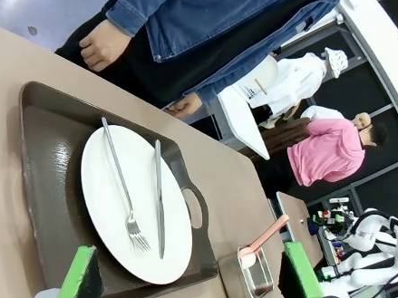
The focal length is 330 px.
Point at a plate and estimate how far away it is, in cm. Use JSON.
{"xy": [138, 167], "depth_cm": 53.8}
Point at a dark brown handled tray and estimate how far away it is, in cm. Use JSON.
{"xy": [46, 174], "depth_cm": 37.2}
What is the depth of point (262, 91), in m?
2.56
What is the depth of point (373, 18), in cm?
376.0
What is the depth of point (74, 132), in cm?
44.7
